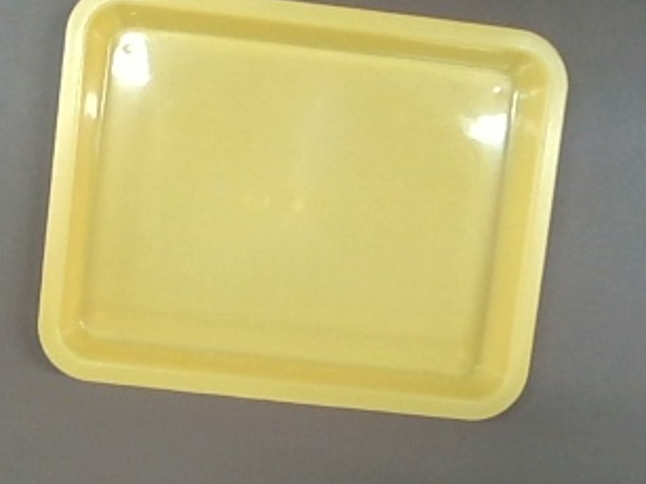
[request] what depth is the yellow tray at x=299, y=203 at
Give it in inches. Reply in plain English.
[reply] It's roughly 22.6 in from the lens.
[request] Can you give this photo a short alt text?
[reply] An empty yellow tray with rounded corners, seen from above against a plain grey background.
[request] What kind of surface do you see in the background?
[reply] It is a plain, dull grey surface.
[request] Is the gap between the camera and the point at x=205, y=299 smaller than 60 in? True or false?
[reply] True
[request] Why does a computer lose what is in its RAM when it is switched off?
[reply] Ordinary RAM is volatile, so it needs constant power to hold its data.
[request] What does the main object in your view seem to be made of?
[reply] It seems to be made of shiny plastic.
